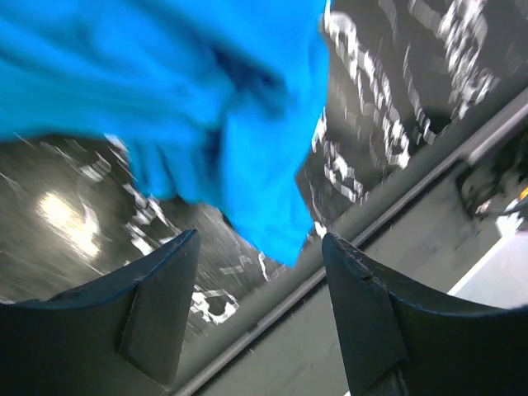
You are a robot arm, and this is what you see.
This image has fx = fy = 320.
1. Please report the left/right offset of the blue cloth seen at 209,87 from the gripper.
Should be 0.029 m to the left.
